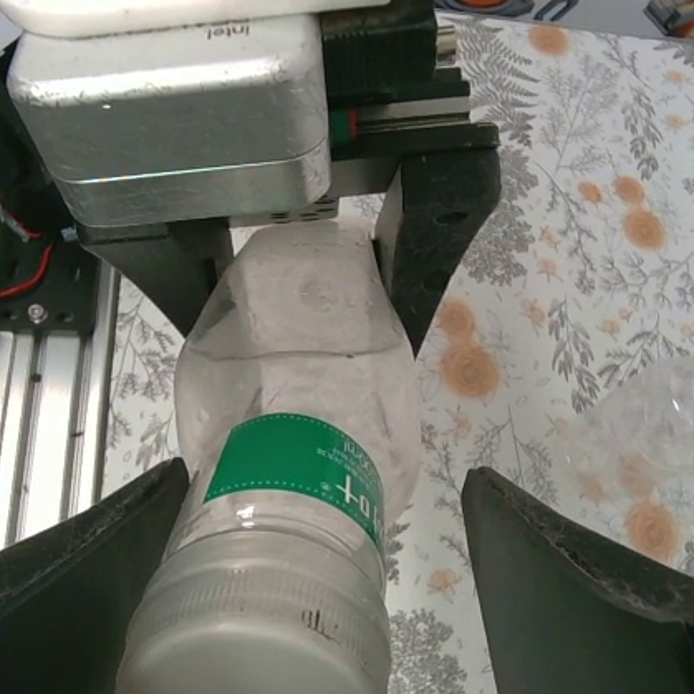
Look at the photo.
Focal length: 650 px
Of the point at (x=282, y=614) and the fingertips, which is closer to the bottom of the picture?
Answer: The point at (x=282, y=614).
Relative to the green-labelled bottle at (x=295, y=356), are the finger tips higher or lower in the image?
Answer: Lower.
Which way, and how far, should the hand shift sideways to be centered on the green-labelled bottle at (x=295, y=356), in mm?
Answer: Left by 6 mm.
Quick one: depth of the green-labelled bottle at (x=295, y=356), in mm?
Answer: About 147 mm.
